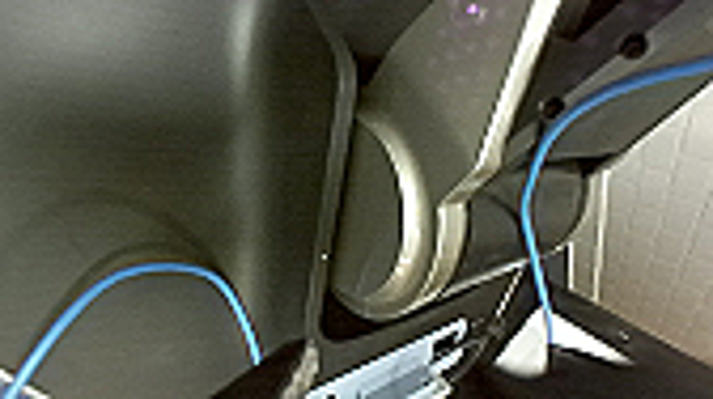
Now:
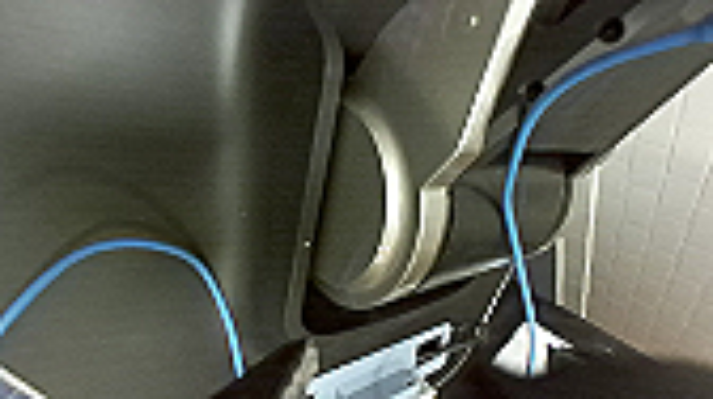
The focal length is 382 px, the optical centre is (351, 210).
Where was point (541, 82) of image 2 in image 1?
[560, 99]
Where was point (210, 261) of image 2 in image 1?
[230, 277]
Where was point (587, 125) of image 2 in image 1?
[606, 133]
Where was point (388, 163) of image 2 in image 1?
[405, 180]
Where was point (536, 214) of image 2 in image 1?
[553, 215]
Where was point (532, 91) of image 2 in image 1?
[551, 107]
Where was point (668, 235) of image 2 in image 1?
[682, 217]
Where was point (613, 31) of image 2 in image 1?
[636, 44]
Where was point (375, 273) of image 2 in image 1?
[396, 285]
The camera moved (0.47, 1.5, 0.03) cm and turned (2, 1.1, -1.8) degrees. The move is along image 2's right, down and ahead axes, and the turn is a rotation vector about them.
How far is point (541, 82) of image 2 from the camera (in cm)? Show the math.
Same point in image 1: (560, 99)
Lens distortion: small
Without the rotation = (560, 99) rotated by (-2, -1.1, 1.8) degrees = (552, 121)
Shift in y = 121 - 82 = 39 px
Pixels from centre = 121 - 210 = -89 px
Depth = (focal length × move down - pixels from centre × move ahead) / shift = (382 × 1.5 - (-89) × 0.03) / 39 = (573 - (-2.67)) / 39 = 575.67 / 39 = 14.8 cm
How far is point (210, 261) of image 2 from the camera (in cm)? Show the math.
Same point in image 1: (230, 277)
Lens distortion: small
Without the rotation = (230, 277) rotated by (-2, -1.1, 1.8) degrees = (219, 287)
Shift in y = 287 - 261 = 26 px
Pixels from centre = 287 - 210 = 77 px
Depth = (focal length × move down - pixels from centre × move ahead) / shift = (382 × 1.5 - 77 × 0.03) / 26 = (573 - 2.31) / 26 = 570.69 / 26 = 21.9 cm
